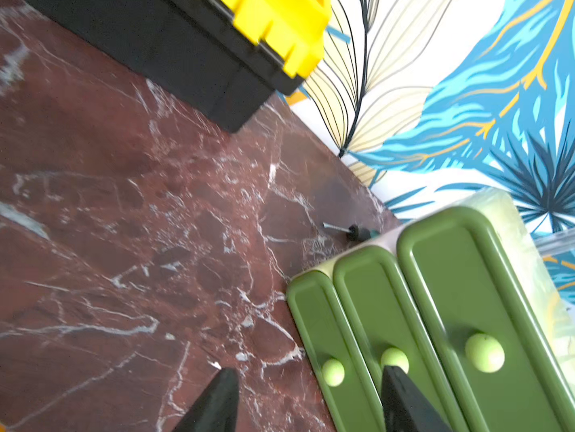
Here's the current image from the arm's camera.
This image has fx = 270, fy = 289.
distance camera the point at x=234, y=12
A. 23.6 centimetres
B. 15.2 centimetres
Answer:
A
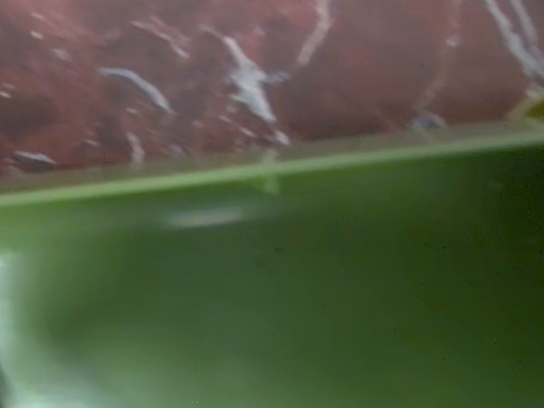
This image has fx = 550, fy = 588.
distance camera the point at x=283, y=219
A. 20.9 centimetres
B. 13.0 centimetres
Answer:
B
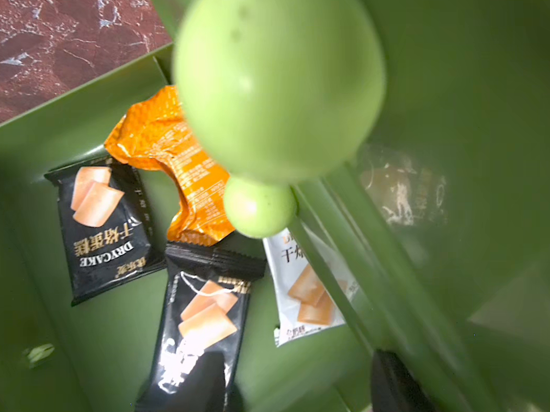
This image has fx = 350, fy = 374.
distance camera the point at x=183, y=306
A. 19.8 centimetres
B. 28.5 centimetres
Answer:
A
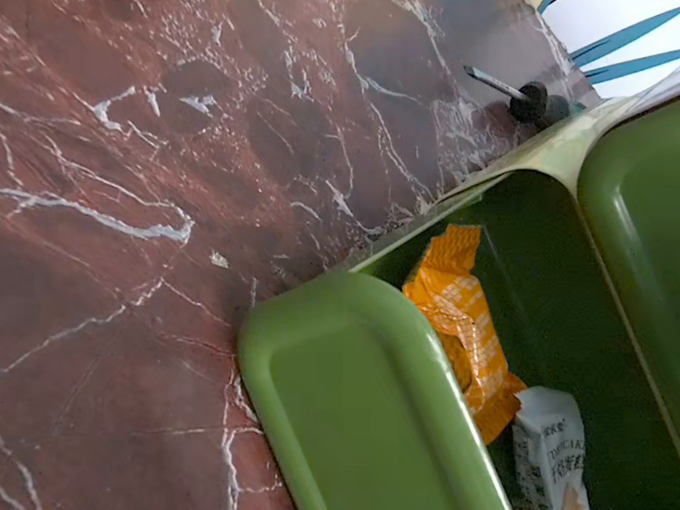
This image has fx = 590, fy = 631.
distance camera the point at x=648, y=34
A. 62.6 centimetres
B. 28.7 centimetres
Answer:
A
